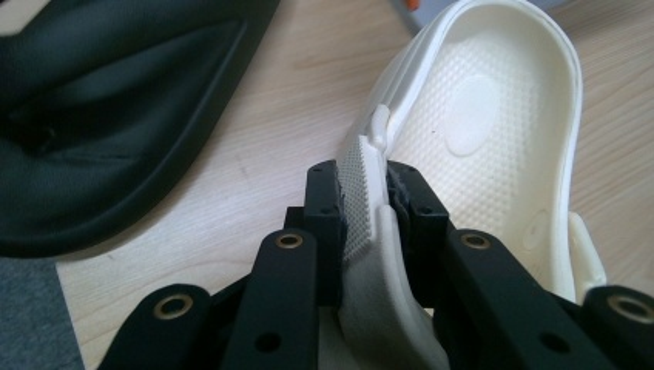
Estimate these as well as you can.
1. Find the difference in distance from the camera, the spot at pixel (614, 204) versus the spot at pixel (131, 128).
5.7 centimeters
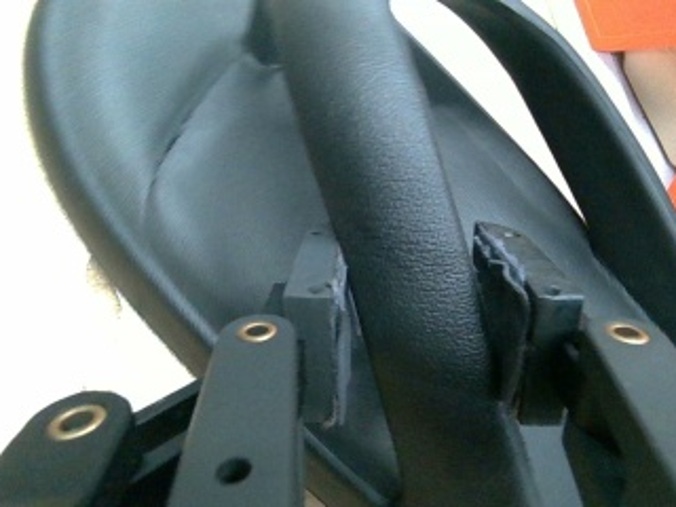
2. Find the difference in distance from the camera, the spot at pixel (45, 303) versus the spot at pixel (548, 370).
4.2 centimeters
